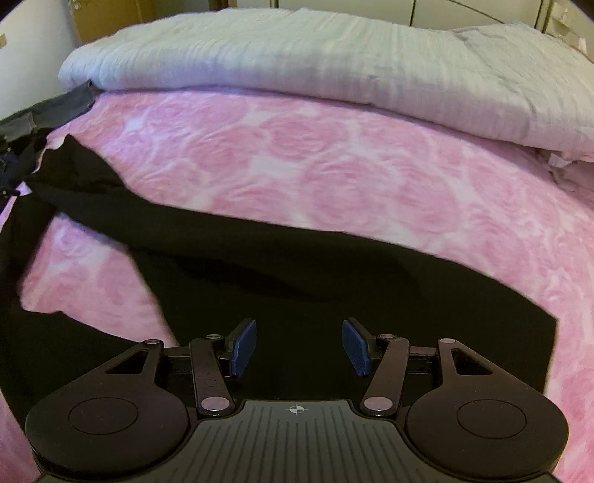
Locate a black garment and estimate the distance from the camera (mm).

297,268, 276 mm

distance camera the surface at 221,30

About 496 mm

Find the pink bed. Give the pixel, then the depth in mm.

334,156, 389 mm

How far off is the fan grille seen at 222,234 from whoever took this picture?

Not in the image

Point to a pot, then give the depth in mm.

Not found

